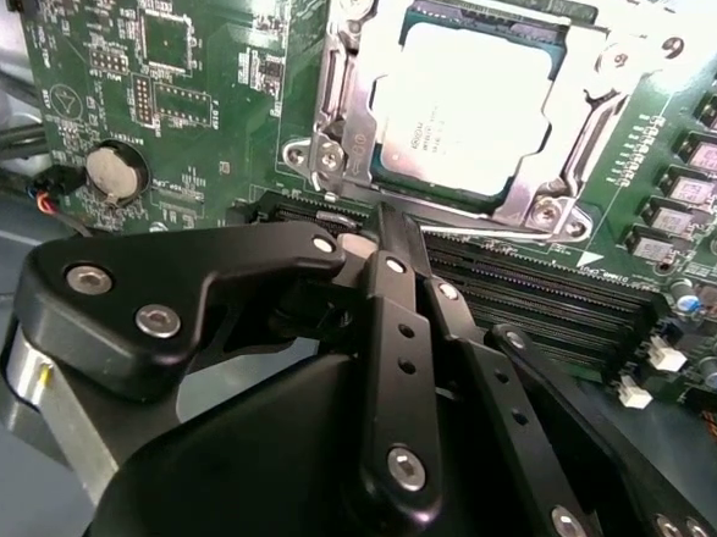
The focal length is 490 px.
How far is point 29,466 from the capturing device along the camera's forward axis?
0.134 meters

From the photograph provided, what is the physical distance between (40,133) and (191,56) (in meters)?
0.086

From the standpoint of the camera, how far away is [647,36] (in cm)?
12.2

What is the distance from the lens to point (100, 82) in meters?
0.162

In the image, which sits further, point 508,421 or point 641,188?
point 641,188

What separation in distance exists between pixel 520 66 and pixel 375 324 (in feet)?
0.273

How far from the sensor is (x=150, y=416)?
7.1cm

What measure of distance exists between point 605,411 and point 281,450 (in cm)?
15.9

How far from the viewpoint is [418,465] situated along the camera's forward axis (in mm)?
66

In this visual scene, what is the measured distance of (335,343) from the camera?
0.113 m

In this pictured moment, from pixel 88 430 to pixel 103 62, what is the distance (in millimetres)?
137

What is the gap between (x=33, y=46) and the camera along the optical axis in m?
0.160

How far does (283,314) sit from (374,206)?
0.060 metres

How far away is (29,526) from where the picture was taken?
0.123m

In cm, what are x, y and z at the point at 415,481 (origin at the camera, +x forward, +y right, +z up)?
(6.4, 0.8, -2.8)

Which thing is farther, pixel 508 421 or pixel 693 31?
pixel 693 31

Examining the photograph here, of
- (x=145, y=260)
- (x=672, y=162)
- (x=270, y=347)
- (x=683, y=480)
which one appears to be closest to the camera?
(x=145, y=260)

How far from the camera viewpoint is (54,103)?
0.559 ft

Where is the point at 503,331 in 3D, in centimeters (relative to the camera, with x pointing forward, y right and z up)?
(12.4, 3.7, -1.6)

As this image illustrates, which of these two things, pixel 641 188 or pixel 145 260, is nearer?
pixel 145 260

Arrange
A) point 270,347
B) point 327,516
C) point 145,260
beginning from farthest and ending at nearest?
point 270,347 → point 145,260 → point 327,516

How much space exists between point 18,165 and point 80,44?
0.270ft

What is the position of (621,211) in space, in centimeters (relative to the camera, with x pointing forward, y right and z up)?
(15.2, 8.3, 1.8)
